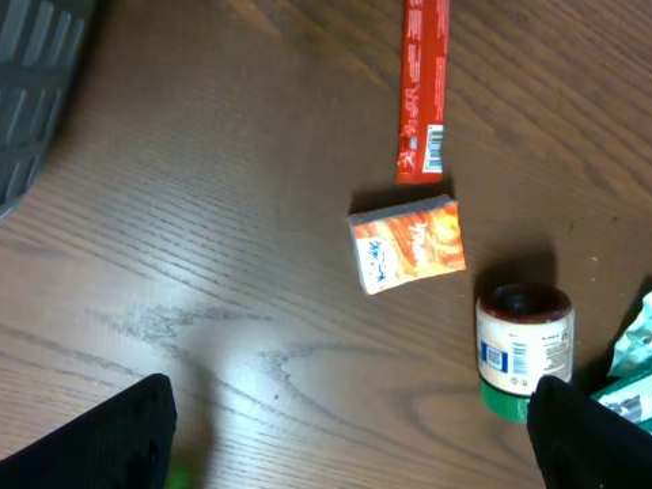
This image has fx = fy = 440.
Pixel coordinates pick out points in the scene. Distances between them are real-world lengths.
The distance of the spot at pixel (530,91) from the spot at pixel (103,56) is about twenty-eight centimetres.
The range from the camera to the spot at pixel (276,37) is twenty-eight centimetres.
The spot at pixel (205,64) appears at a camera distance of twenty-eight centimetres.
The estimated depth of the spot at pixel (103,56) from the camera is twenty-seven centimetres.
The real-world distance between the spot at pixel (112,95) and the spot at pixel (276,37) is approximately eleven centimetres.
